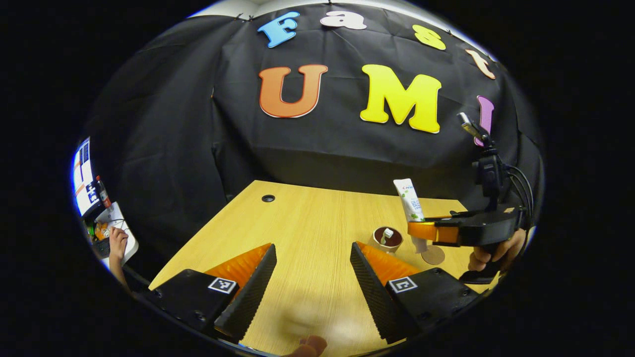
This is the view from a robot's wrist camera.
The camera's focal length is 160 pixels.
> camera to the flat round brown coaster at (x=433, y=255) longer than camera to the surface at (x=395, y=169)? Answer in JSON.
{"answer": false}
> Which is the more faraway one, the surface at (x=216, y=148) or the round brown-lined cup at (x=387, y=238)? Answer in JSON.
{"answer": "surface at (x=216, y=148)"}
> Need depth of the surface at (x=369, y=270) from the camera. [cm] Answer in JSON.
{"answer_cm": 9.0}
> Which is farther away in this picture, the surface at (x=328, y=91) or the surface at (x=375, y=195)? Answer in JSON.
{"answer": "surface at (x=375, y=195)"}
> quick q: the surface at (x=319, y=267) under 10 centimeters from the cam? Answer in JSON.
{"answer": false}
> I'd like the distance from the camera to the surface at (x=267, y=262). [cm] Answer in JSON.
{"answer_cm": 11.1}
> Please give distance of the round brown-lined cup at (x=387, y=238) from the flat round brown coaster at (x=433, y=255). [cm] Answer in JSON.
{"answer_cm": 20.9}
